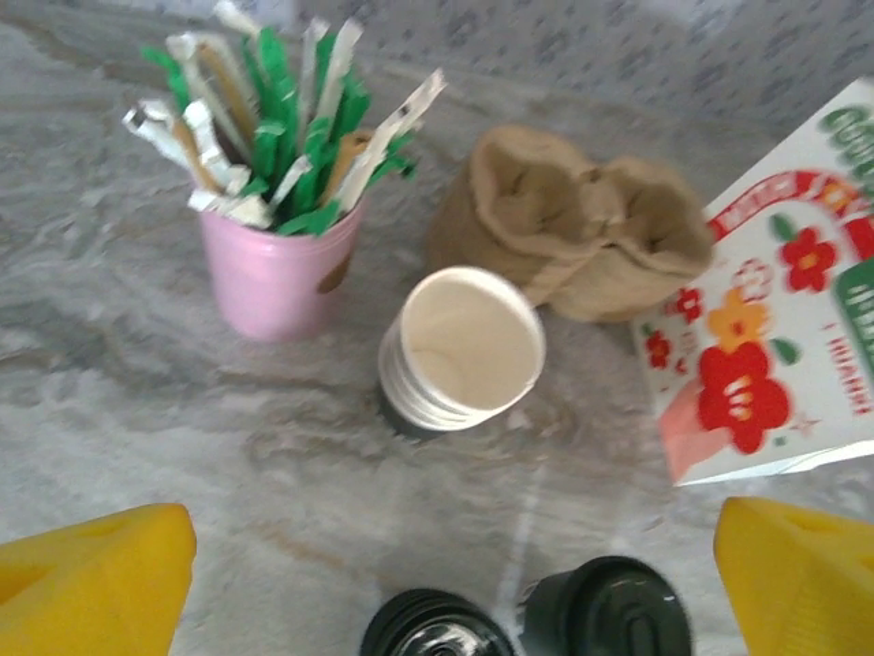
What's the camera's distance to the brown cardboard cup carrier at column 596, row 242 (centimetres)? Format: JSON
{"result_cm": 38.3}
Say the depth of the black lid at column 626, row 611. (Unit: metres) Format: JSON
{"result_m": 0.306}
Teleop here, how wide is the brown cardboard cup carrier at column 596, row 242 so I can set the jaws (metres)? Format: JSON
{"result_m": 0.126}
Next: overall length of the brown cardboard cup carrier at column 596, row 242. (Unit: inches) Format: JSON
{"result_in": 8.3}
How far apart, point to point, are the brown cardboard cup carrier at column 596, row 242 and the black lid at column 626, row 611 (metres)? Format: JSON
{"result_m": 0.237}
